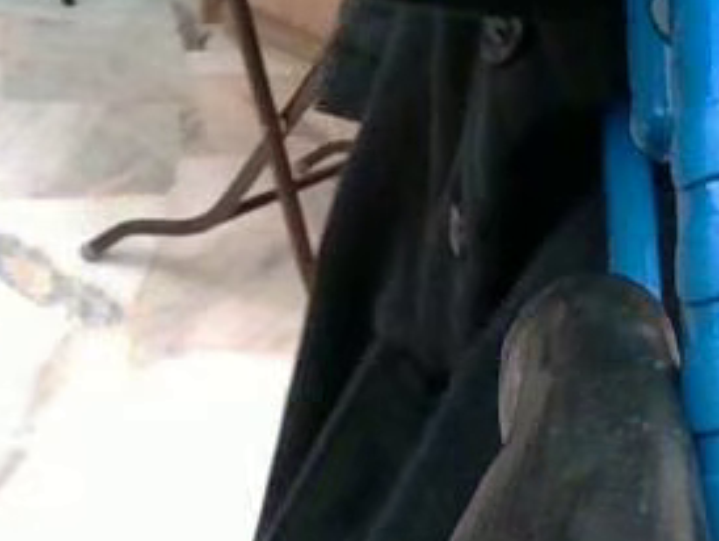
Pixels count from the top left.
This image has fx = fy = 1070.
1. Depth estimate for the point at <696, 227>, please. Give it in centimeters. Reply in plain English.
7.5 centimeters.
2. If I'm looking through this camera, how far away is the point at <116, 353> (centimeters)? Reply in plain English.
I'd say 132.9 centimeters.
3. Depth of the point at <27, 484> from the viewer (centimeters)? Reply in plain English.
Close to 114.8 centimeters.
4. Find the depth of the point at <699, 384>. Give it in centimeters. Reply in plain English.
Roughly 6.9 centimeters from the viewpoint.
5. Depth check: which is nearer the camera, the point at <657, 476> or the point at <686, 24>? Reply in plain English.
That would be the point at <657, 476>.
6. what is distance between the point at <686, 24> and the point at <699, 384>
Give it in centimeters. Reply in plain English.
About 3.1 centimeters apart.
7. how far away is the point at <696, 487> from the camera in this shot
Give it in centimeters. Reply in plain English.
Roughly 6.2 centimeters.
